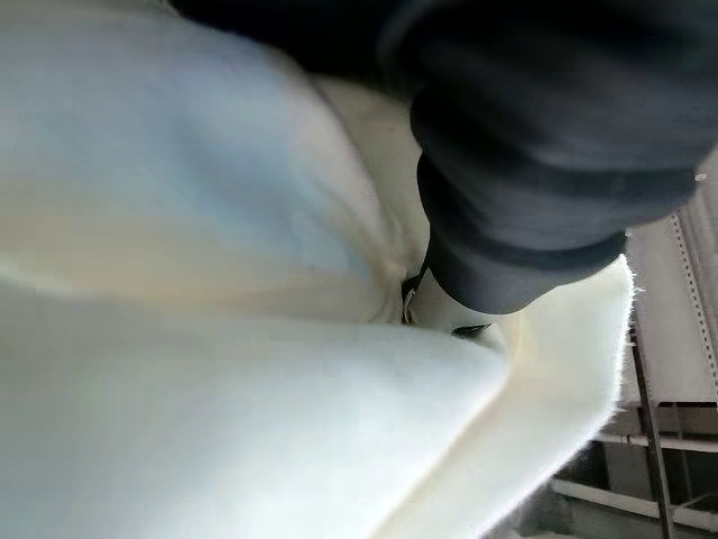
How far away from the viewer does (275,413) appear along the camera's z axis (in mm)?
86

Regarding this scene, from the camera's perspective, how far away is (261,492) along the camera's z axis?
3.08 inches

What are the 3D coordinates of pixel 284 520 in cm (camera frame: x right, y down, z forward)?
(-1.9, 5.3, 8.0)

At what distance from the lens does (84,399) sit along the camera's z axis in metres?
0.075

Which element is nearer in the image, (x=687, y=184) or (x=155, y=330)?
(x=687, y=184)

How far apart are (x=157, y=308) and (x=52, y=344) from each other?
22mm

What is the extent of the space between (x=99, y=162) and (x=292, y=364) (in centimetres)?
6.8

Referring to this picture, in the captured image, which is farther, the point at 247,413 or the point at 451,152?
the point at 247,413

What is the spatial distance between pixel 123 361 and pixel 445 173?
8.4 centimetres

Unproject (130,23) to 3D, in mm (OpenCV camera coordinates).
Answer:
(-63, -70, 91)

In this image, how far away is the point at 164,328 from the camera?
0.089 metres

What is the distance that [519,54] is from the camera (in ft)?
0.148

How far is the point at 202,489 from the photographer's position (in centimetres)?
7.3

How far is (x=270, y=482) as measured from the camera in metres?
0.080

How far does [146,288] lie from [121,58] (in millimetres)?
60

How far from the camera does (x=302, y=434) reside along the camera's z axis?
0.088m

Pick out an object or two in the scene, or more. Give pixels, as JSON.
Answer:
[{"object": "cloth", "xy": [224, 281]}]
